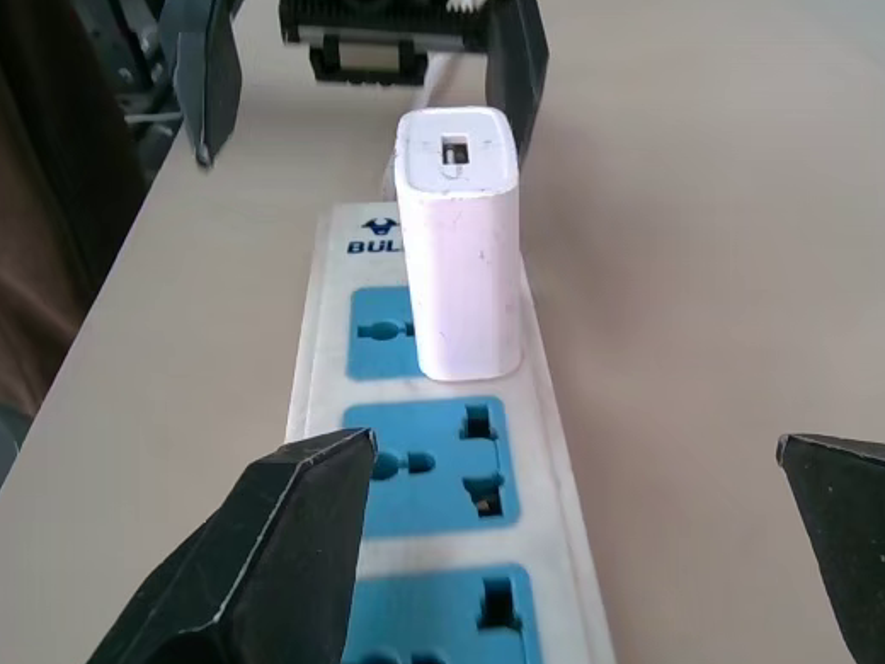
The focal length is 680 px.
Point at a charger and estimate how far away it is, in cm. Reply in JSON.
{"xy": [458, 235], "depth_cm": 12.4}
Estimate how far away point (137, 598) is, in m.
0.06
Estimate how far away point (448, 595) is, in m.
0.11
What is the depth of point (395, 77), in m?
0.23
